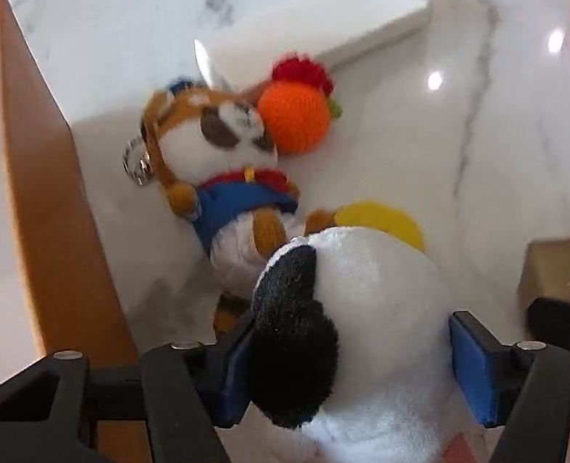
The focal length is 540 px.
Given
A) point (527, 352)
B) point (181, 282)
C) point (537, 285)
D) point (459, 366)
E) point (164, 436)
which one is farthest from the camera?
point (181, 282)

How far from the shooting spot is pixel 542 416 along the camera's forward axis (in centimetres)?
7.2

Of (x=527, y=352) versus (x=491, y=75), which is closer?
(x=527, y=352)

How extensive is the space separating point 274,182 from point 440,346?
0.140 m

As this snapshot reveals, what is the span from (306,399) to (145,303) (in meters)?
0.169

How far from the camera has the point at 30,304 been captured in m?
0.149

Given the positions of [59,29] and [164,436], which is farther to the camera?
[59,29]

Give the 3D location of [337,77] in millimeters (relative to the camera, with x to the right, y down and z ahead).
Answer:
(33, -101, 343)

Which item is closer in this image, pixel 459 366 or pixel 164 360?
pixel 164 360

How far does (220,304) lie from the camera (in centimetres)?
26.1

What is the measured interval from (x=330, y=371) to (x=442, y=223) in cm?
17.9

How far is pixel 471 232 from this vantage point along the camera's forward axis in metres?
0.279

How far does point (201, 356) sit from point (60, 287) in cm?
9.8

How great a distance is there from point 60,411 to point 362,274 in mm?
80

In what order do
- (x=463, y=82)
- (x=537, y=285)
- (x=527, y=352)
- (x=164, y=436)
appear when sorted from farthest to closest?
(x=463, y=82)
(x=537, y=285)
(x=527, y=352)
(x=164, y=436)

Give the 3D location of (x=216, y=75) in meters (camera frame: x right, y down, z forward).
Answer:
(-0.043, -0.094, 0.318)

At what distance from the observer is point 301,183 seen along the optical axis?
304 millimetres

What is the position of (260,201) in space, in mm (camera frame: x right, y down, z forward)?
(-11, -13, 247)

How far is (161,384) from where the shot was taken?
9.0cm

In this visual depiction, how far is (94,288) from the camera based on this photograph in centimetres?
23.4

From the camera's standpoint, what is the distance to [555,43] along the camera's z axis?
1.145 feet

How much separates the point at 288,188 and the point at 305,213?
0.039 m

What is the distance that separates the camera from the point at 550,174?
293 mm
